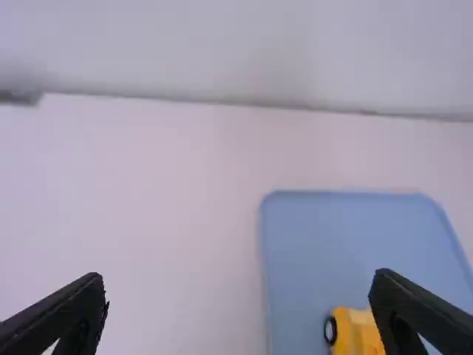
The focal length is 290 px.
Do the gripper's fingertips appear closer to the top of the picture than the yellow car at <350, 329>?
yes
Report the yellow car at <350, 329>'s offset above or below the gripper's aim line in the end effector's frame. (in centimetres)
18.0 centimetres down
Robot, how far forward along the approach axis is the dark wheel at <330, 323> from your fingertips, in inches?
5.5 inches
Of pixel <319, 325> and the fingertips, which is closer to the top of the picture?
the fingertips
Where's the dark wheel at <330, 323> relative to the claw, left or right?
right
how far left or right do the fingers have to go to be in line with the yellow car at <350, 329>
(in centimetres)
10.9 centimetres right
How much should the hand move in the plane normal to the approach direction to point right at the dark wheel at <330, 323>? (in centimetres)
9.7 centimetres right / 19.6 centimetres down
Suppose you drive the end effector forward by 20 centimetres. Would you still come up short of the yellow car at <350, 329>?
no
